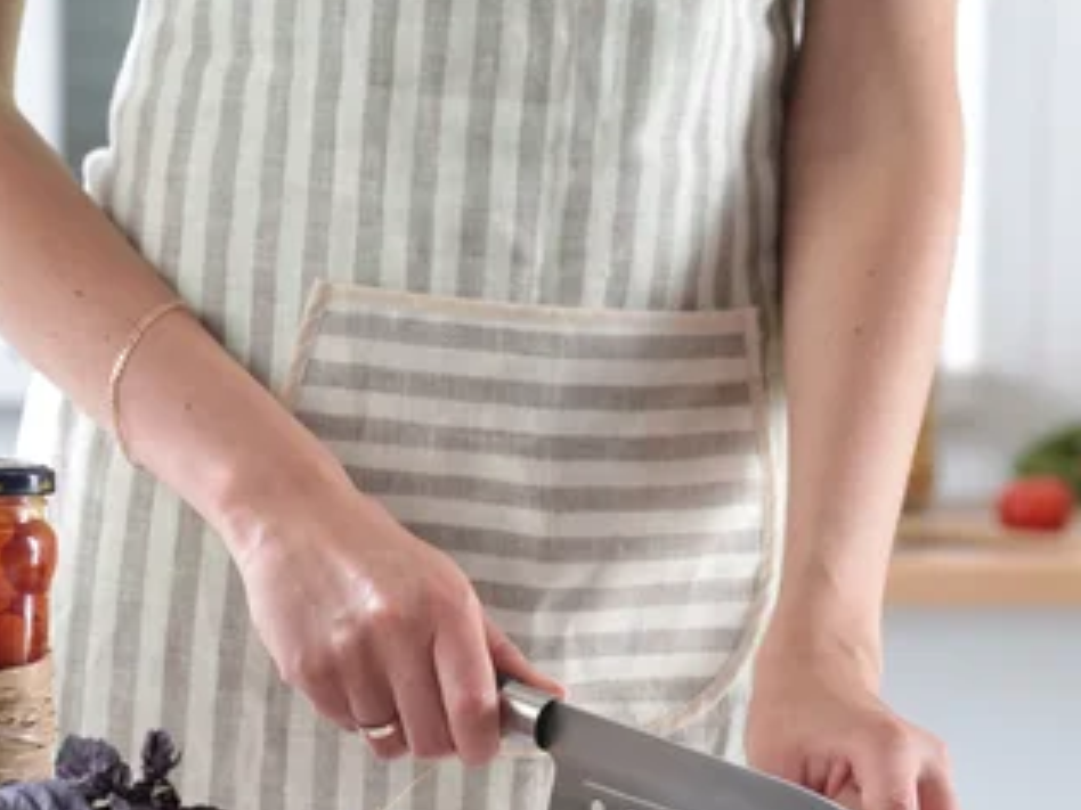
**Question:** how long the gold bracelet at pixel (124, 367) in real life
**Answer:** ~0.06m

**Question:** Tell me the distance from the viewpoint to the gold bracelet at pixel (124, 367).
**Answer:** ~1.76m

